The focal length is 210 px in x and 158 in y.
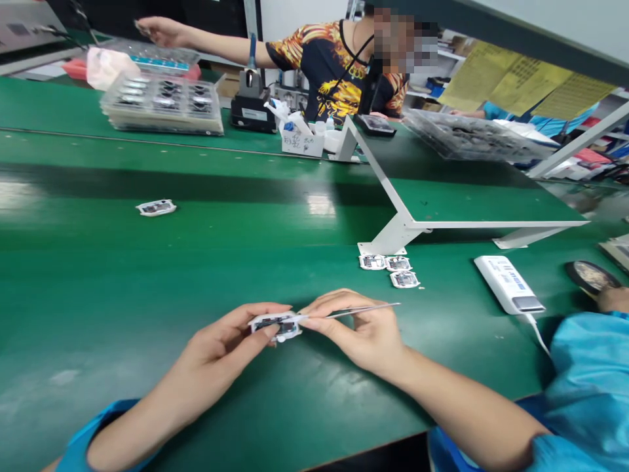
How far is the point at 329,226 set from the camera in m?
0.423

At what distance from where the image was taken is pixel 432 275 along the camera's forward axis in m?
0.369

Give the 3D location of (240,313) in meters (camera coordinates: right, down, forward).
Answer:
(-0.071, 0.101, 0.217)

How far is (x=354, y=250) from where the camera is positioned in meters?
0.389

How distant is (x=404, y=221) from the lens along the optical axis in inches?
11.31

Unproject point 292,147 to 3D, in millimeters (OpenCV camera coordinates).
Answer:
(-58, -324, 588)

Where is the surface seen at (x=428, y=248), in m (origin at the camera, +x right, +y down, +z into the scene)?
(0.247, 0.036, 0.420)

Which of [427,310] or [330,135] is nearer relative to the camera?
[427,310]

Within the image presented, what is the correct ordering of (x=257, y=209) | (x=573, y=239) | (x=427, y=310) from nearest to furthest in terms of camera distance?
(x=427, y=310)
(x=257, y=209)
(x=573, y=239)

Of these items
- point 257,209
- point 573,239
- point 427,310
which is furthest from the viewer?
point 573,239

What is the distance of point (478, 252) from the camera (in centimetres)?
43.3

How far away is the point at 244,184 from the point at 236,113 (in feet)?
1.124

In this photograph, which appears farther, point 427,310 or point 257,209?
point 257,209

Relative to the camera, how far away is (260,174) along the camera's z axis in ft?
1.748

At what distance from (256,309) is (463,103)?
71.8 centimetres

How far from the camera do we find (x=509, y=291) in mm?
334

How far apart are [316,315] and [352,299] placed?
0.129 feet

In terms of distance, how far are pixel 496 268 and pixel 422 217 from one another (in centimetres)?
26.2

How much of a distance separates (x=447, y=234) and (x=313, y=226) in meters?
0.331

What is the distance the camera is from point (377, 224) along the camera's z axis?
0.428 metres

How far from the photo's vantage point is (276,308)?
22.9 cm

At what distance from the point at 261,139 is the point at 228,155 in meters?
0.137
